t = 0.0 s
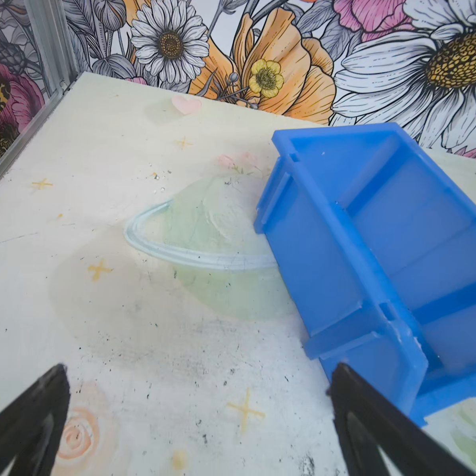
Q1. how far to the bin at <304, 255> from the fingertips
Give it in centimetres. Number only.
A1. 19.6

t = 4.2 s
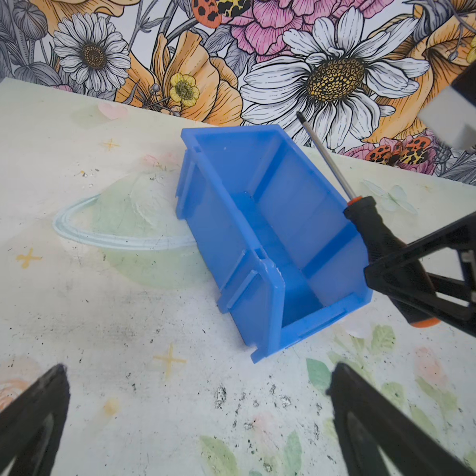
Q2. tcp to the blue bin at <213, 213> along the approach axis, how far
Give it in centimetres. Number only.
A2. 21.7

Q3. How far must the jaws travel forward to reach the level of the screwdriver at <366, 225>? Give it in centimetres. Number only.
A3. 13.2

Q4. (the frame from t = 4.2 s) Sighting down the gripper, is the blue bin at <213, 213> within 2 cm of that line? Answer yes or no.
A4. no

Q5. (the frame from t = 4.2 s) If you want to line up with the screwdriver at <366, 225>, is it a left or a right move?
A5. right

